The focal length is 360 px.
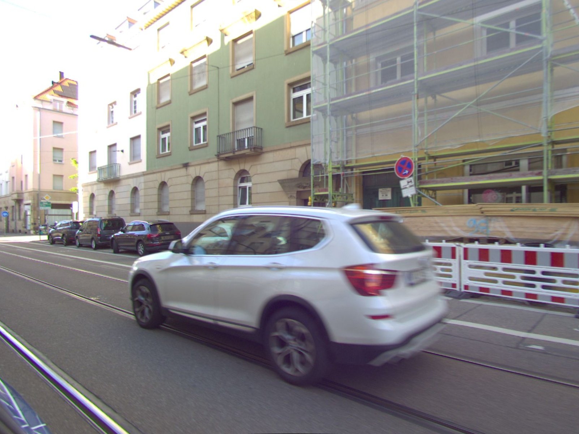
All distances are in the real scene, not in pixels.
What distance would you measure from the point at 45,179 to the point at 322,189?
4291 cm

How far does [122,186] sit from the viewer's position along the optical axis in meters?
27.2

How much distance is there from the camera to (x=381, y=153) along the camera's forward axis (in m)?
12.9

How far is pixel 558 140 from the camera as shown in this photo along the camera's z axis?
8.81m

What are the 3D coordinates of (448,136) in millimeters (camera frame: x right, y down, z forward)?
(5051, -2475, 11390)

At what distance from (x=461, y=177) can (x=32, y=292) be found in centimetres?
1187

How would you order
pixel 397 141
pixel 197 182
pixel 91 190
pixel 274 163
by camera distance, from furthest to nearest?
pixel 91 190, pixel 197 182, pixel 274 163, pixel 397 141

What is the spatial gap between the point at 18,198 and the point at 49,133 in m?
9.12

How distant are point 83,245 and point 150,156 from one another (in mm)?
6854

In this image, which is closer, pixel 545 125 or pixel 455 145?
pixel 545 125

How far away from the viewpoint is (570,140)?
8.83 m

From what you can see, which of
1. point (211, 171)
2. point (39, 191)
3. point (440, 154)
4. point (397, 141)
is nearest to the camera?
point (440, 154)

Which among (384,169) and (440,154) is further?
(384,169)

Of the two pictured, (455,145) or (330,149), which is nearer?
(455,145)

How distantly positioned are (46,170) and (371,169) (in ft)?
148

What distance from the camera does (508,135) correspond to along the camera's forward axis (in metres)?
10.2

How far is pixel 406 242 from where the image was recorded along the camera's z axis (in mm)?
2781

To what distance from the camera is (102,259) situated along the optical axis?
54.6ft

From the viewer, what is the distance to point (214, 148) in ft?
64.7

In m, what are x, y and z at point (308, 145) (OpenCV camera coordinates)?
(0.82, -2.90, 15.10)

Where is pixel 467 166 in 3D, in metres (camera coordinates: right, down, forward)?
(5.00, -1.39, 10.06)

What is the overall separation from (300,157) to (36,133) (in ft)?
138

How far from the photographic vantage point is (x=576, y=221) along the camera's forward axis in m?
6.61
